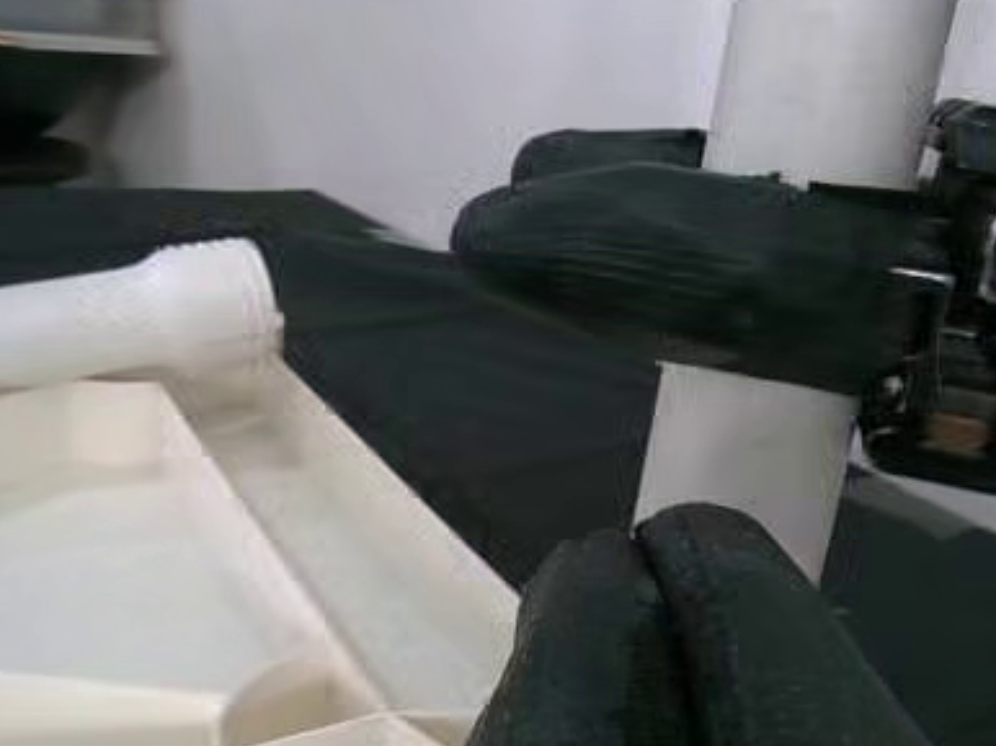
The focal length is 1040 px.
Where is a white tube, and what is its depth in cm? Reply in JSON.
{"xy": [197, 308], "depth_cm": 36.9}
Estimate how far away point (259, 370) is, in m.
0.379
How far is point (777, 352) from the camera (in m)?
0.142
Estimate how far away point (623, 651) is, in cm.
7.1
